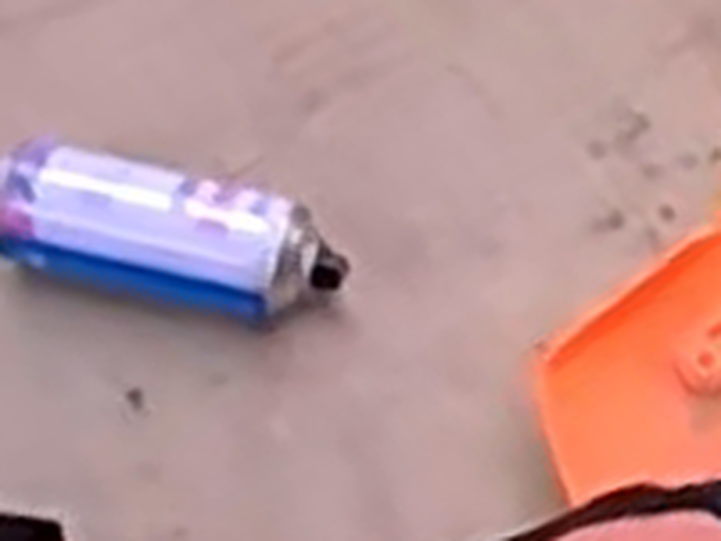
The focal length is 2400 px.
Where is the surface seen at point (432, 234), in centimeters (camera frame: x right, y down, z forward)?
(4.1, -2.0, 137.5)

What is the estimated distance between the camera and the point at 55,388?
132.8 centimetres

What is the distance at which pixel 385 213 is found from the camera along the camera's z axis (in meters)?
1.385

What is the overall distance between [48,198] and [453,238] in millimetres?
227

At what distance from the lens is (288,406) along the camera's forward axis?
132.0cm

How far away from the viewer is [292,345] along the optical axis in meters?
1.335

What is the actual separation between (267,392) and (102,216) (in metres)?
0.130

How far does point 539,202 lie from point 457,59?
0.106m

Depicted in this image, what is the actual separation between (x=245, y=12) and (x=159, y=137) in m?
0.092

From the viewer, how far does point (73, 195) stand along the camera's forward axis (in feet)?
4.313

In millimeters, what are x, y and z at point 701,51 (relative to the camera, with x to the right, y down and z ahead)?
(198, -128, 1390)

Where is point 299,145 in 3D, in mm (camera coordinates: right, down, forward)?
(-35, -73, 1407)

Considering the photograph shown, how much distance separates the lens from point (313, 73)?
142.4cm

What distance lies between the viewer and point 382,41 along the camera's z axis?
1426mm

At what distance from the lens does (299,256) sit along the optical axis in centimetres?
131.5

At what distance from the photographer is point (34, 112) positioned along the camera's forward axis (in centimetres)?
143.3
